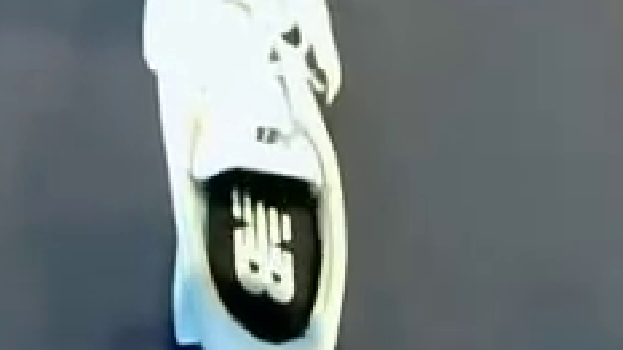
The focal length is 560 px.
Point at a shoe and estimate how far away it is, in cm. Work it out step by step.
Location: (239, 49)
Opposite edges: (165, 144), (327, 133)
Apparent size = √((327 - 165)² + (144 - 133)²) = 162 px
Physical size ≈ 7.2 cm
Depth = focal length · physical size / apparent size = 560 · 7.2 / 162 = 24.9 cm
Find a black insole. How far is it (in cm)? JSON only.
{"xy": [263, 223], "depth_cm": 29.4}
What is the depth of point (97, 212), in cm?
32.8
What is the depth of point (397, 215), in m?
0.34
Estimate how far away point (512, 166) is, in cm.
34.4
